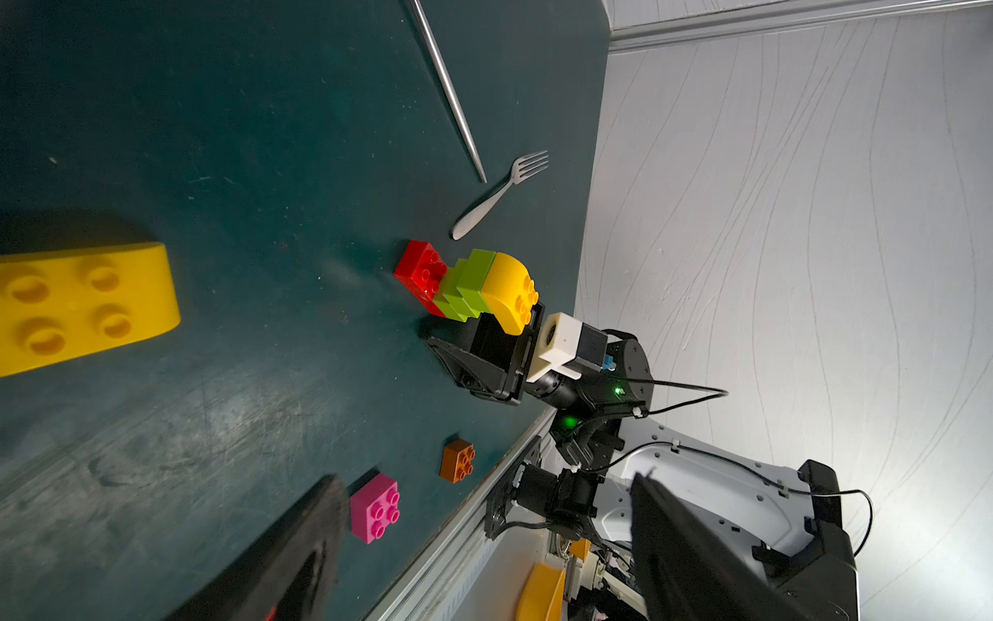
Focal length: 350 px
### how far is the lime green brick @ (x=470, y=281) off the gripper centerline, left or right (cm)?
left: 1.4 cm

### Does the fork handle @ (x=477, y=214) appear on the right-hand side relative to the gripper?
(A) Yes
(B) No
(B)

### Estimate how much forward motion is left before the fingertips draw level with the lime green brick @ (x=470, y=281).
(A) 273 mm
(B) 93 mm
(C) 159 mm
(C)

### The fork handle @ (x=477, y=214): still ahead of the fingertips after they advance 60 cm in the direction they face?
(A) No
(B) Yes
(A)

